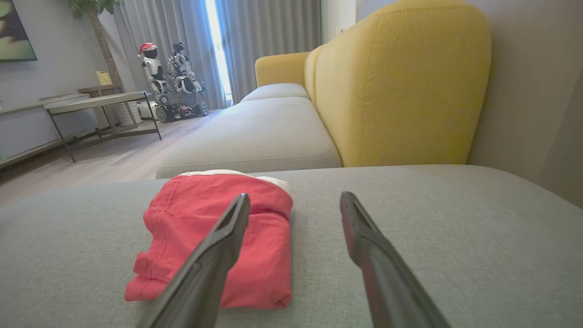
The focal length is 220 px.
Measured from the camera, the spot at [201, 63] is 339 cm away.
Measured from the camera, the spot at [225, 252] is 8 cm away.
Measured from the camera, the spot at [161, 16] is 312 cm away.
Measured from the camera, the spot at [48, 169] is 176 cm away.
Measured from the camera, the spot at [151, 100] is 320 cm away.
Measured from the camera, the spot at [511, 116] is 45 cm away.
